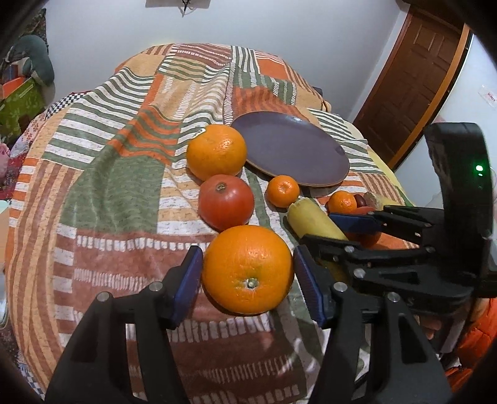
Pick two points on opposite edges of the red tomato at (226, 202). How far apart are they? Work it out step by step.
Physical size ≈ 4.8 cm
Opposite edges: (198, 202), (254, 203)
Size in the image = √((254 - 198)² + (203 - 202)²) = 56 px
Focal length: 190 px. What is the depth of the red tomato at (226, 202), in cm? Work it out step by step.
Distance from the camera = focal length · physical size / size in the image = 190 · 4.8 / 56 = 16.3 cm
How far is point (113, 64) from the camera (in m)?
0.782
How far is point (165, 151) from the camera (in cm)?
22.8
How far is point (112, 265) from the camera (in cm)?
12.1
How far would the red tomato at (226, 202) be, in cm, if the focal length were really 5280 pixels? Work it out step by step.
Distance from the camera = focal length · physical size / size in the image = 5280 · 4.8 / 56 = 452.6 cm
